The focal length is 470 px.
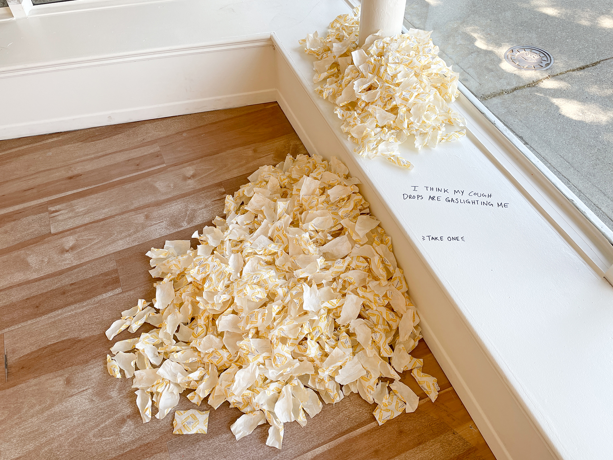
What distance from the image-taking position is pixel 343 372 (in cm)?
124

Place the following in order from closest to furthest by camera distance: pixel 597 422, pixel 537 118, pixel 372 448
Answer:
pixel 597 422 < pixel 372 448 < pixel 537 118

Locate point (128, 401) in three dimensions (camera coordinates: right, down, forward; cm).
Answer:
(-47, 46, 126)

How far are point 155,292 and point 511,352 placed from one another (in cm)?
103

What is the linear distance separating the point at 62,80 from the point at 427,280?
1594mm

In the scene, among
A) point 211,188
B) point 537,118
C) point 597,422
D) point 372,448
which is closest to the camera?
point 597,422

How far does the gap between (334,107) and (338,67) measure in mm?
174

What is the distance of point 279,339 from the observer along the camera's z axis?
4.16 feet

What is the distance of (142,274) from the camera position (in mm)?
1528

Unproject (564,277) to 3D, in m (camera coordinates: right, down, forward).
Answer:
(0.60, 0.11, 1.12)

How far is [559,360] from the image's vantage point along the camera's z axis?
39.2 inches

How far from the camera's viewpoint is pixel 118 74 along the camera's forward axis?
1.88 m

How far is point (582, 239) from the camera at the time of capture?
1.18m

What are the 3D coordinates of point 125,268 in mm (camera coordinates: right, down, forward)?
(-596, 127, 1547)

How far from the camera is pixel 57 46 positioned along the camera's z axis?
6.08 feet

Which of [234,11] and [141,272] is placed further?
[234,11]

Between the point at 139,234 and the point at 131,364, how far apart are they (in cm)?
50

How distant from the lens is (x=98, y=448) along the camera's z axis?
3.88 ft

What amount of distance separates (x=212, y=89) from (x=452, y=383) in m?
1.49

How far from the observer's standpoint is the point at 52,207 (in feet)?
5.67

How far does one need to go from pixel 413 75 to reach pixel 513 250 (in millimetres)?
623

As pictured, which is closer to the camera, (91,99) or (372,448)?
(372,448)

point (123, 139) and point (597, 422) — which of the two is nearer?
point (597, 422)
